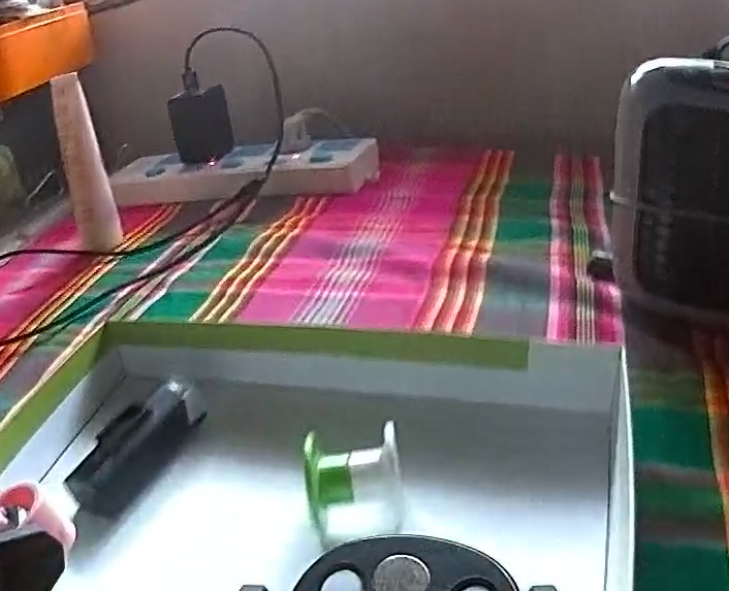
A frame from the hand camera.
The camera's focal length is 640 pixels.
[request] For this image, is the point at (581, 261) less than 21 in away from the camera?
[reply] Yes
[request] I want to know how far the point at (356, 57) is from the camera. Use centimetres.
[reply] 61.4 cm
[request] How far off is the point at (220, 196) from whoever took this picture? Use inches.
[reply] 20.9 in
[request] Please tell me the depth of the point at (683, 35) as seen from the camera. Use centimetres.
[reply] 51.2 cm
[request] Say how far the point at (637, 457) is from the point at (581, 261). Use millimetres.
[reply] 168 mm
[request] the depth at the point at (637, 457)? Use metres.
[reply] 0.224 m
